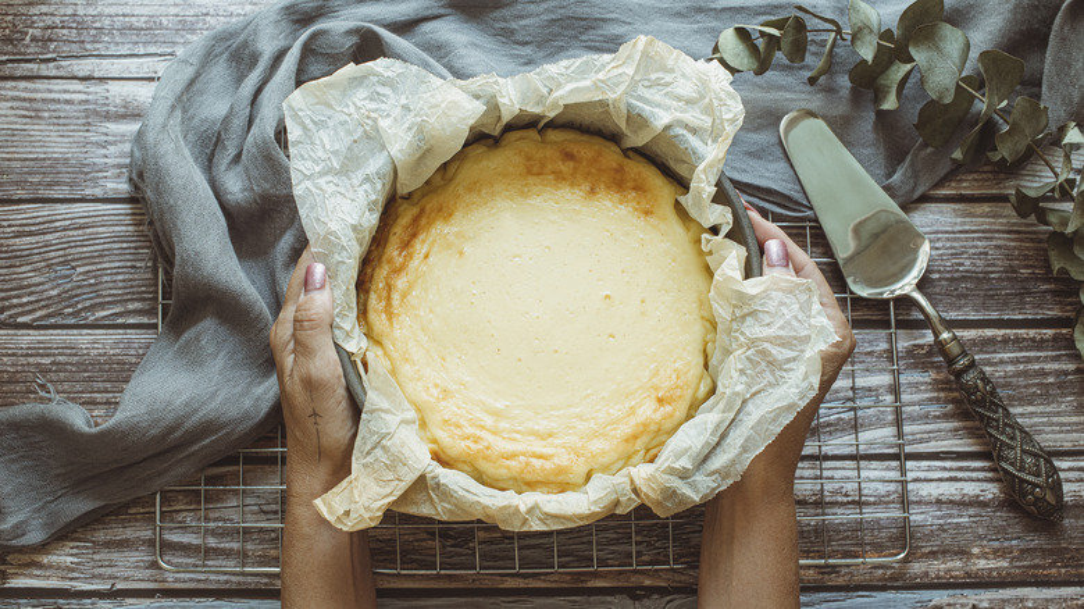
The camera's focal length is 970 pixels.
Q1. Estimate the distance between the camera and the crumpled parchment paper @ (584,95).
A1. Approximately 53.1 cm.

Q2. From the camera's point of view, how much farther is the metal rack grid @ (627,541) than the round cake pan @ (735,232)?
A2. Something like 9.7 cm.

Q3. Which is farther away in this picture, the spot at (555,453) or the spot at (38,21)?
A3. It's the spot at (38,21).

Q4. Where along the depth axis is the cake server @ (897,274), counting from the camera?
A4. Close to 62.2 cm.

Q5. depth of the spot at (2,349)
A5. Roughly 63.8 cm from the viewpoint.

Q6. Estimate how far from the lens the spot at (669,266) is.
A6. Around 55.0 cm.

